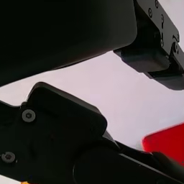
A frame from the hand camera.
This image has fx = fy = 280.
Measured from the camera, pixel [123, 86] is 32 cm away.
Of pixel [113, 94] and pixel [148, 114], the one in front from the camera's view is pixel [148, 114].
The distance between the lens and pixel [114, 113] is 29 cm.
